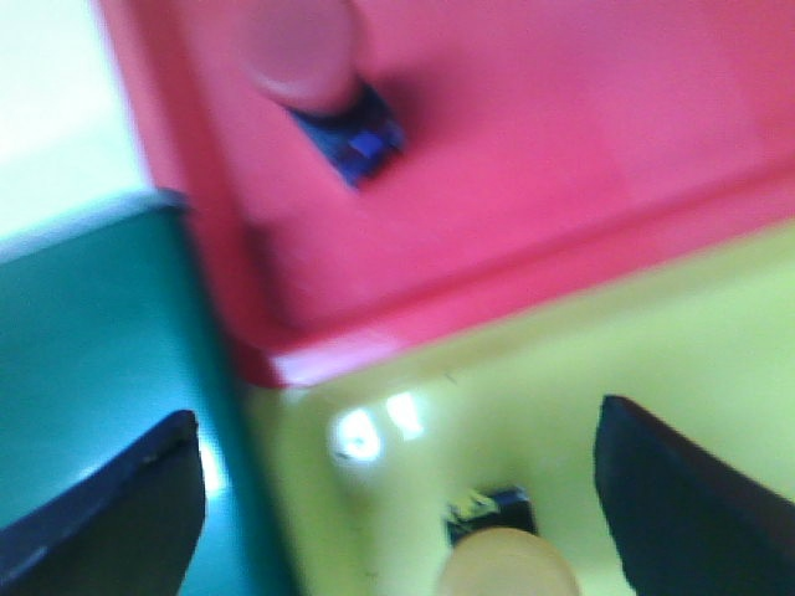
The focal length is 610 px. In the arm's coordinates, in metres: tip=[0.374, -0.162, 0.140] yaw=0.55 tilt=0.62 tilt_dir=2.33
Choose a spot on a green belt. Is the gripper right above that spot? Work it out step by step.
Green belt: at (475, 507)
Spot straight below the gripper: (449, 442)
Error right in the picture ≈ 0.008 m
Error up in the picture ≈ -0.023 m
Picture right, in the arm's axes = (cos(yaw), sin(yaw)) = (cos(0.55), sin(0.55)) = (0.853, 0.523)
Picture up, in the arm's axes = (-sin(yaw), cos(yaw)) = (-0.523, 0.853)
Move = error right * picture right + error up * picture up = 0.008 * (0.853, 0.523) + (-0.023) * (-0.523, 0.853) = (0.019, -0.015) m
New position = tip + move = (0.374, -0.162) + (0.019, -0.015) = (0.393, -0.177) m
Length of the move = sqrt(0.019^2 + (-0.015)^2) = 0.024 m
Lined up (within 0.02 m)? 0.024 >= 0.02, so no
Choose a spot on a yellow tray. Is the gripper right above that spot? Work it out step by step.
Yellow tray: at (695, 359)
Spot straight below the gripper: (449, 442)
Error right in the picture ≈ 0.091 m
Error up in the picture ≈ 0.026 m
Picture right, in the arm's axes = (cos(yaw), sin(yaw)) = (cos(0.55), sin(0.55)) = (0.853, 0.523)
Picture up, in the arm's axes = (-sin(yaw), cos(yaw)) = (-0.523, 0.853)
Move = error right * picture right + error up * picture up = 0.091 * (0.853, 0.523) + 0.026 * (-0.523, 0.853) = (0.064, 0.070) m
New position = tip + move = (0.374, -0.162) + (0.064, 0.070) = (0.438, -0.092) m
Length of the move = sqrt(0.064^2 + 0.070^2) = 0.095 m
Lined up (within 0.02 m)? 0.095 >= 0.02, so no
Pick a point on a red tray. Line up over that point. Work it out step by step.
Red tray: at (559, 175)
Spot straight below the gripper: (449, 442)
Error right in the picture ≈ 0.049 m
Error up in the picture ≈ 0.099 m
Picture right, in the arm's axes = (cos(yaw), sin(yaw)) = (cos(0.55), sin(0.55)) = (0.853, 0.523)
Picture up, in the arm's axes = (-sin(yaw), cos(yaw)) = (-0.523, 0.853)
Move = error right * picture right + error up * picture up = 0.049 * (0.853, 0.523) + 0.099 * (-0.523, 0.853) = (-0.010, 0.110) m
New position = tip + move = (0.374, -0.162) + (-0.010, 0.110) = (0.364, -0.052) m
Length of the move = sqrt((-0.010)^2 + 0.110^2) = 0.110 m
Lined up before moving (within 0.02 m)? 0.110 >= 0.02, so no
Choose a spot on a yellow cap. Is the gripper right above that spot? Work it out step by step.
Yellow cap: at (511, 564)
Spot straight below the gripper: (449, 442)
Error right in the picture ≈ 0.019 m
Error up in the picture ≈ -0.030 m
Picture right, in the arm's axes = (cos(yaw), sin(yaw)) = (cos(0.55), sin(0.55)) = (0.853, 0.523)
Picture up, in the arm's axes = (-sin(yaw), cos(yaw)) = (-0.523, 0.853)
Move = error right * picture right + error up * picture up = 0.019 * (0.853, 0.523) + (-0.030) * (-0.523, 0.853) = (0.032, -0.016) m
New position = tip + move = (0.374, -0.162) + (0.032, -0.016) = (0.406, -0.178) m
Length of the move = sqrt(0.032^2 + (-0.016)^2) = 0.036 m
Lined up (within 0.02 m)? 0.036 >= 0.02, so no
